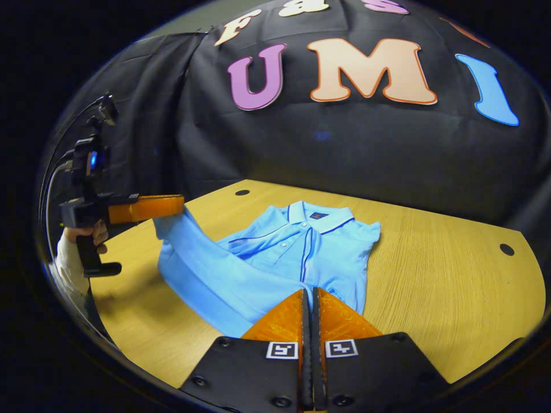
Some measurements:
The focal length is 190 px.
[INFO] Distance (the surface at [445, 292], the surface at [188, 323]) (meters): 0.37
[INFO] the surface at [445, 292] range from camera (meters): 0.15
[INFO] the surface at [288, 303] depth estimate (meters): 0.11
